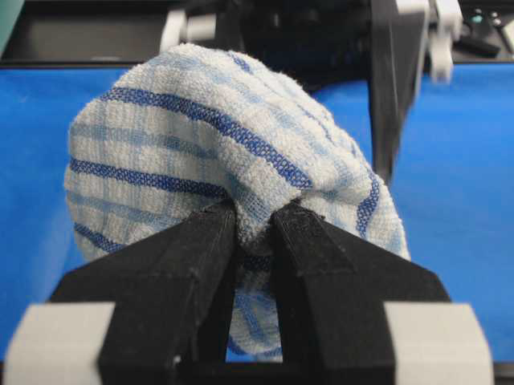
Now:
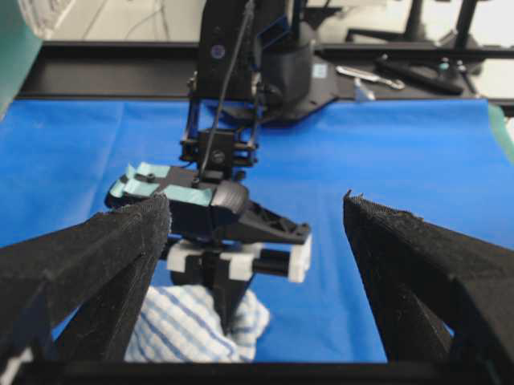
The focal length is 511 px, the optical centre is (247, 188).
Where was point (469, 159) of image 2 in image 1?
[507, 137]
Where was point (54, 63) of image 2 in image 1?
[40, 21]
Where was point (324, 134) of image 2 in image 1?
[342, 107]
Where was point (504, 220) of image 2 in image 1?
out of view
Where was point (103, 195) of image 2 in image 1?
hidden
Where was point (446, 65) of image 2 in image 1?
[480, 18]
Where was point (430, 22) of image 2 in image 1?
out of view
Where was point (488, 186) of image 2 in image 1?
out of view
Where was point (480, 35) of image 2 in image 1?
out of view
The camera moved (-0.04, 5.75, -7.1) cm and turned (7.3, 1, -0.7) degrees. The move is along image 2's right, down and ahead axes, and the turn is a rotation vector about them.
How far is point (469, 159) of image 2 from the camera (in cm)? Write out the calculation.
Match in image 1: (507, 137)
Lens distortion: small
Without the rotation = (507, 137) rotated by (-7.3, -1, 0.7) degrees = (495, 206)
Disparity in y = 206 − 159 = 47 px
Pixels from centre = 206 − 188 = 18 px
Depth = (focal length × move down − pixels from centre × move ahead) / disparity = (511 × 5.75 − 18 × (-7.1)) / 47 = (2938.25 − (-127.8)) / 47 = 3066.05 / 47 = 65.2 cm
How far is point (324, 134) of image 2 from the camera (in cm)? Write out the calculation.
Match in image 1: (342, 107)
Lens distortion: small
Without the rotation = (342, 107) rotated by (-7.3, -1, 0.7) degrees = (332, 174)
Disparity in y = 174 − 134 = 40 px
Pixels from centre = 174 − 188 = -14 px
Depth = (focal length × move down − pixels from centre × move ahead) / disparity = (511 × 5.75 − (-14) × (-7.1)) / 40 = (2938.25 − 99.4) / 40 = 2838.85 / 40 = 71.0 cm
